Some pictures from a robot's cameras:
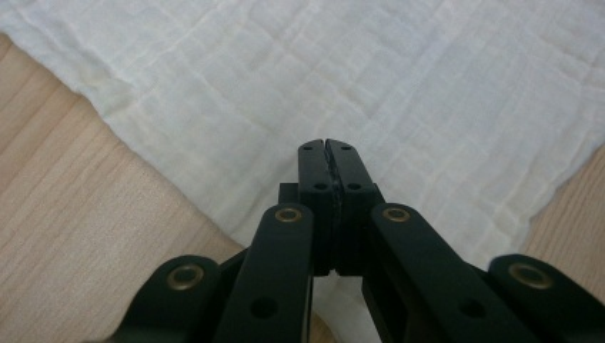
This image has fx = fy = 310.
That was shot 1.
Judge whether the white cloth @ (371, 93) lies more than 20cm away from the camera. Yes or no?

No.

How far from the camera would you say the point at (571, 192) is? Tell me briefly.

Roughly 12.0cm from the viewpoint.

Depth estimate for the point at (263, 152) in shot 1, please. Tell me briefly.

Looks like 11.6cm.

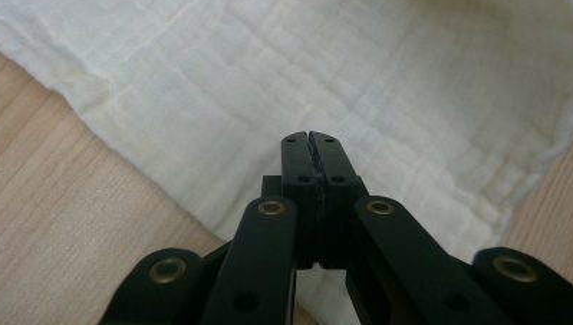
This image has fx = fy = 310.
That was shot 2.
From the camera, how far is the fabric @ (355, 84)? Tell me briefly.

It's roughly 12.5cm from the lens.

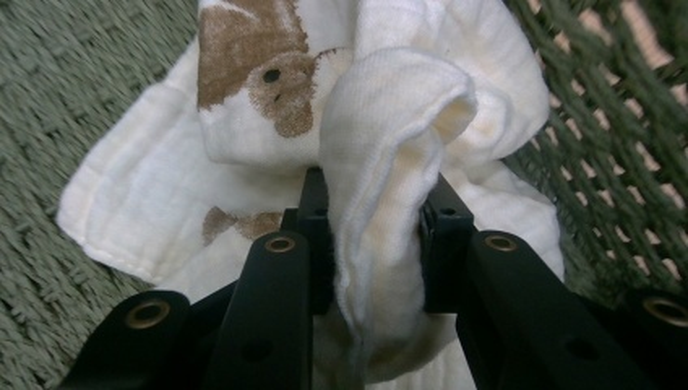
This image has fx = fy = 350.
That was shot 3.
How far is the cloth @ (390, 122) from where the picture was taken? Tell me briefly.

About 7.6cm.

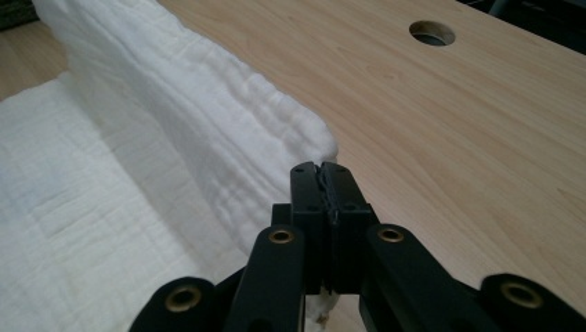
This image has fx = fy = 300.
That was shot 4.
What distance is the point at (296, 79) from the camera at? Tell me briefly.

Roughly 27.5cm.

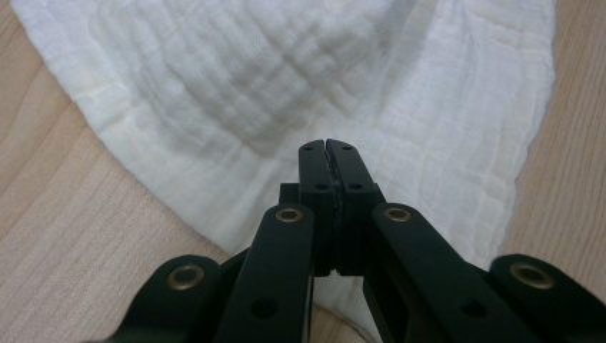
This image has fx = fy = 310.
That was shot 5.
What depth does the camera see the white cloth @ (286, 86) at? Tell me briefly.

12.2cm from the camera.

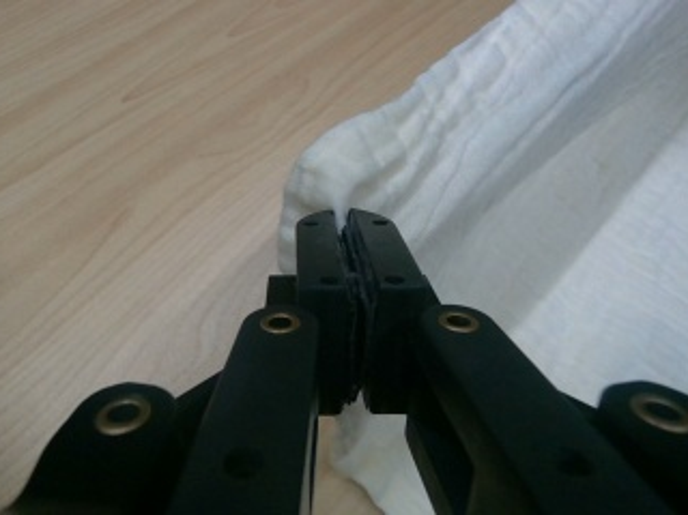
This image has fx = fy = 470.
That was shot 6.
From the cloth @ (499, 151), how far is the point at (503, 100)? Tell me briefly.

About 1.5cm.

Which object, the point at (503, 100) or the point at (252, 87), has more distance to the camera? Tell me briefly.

The point at (252, 87) is the more distant one.

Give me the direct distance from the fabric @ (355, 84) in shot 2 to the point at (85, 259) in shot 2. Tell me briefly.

They're about 11.5cm apart.

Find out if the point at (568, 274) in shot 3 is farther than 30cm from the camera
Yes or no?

No.

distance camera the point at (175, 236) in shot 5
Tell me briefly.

10.2cm, roughly.

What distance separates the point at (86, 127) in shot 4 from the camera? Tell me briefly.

It's about 23.4cm away.

